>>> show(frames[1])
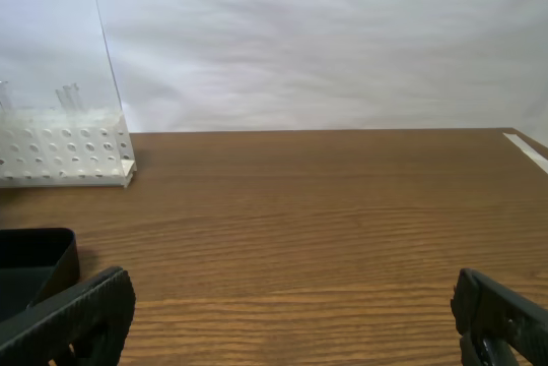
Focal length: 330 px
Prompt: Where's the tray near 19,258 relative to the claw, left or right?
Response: Left

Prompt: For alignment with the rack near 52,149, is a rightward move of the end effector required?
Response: Nope

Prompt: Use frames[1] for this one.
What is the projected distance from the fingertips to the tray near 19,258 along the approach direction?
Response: 174 mm

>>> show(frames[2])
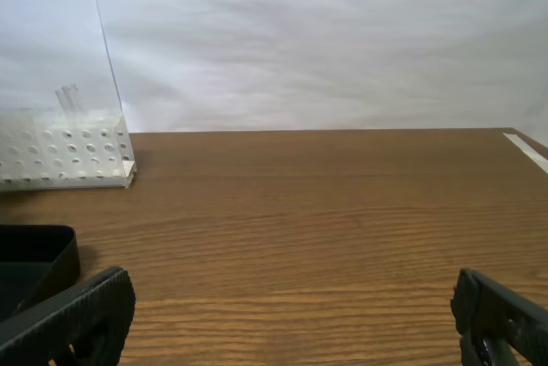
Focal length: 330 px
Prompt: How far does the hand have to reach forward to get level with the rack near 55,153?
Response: 312 mm

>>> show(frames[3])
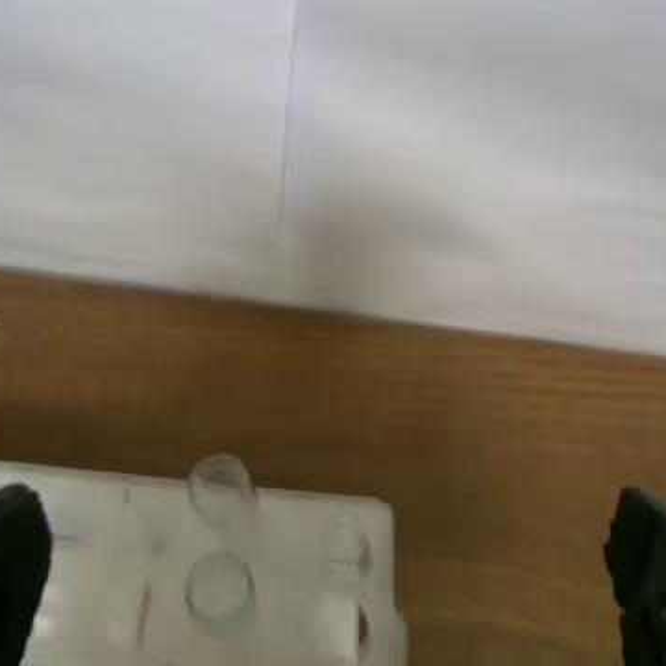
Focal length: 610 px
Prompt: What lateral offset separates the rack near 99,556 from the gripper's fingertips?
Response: Left: 71 mm

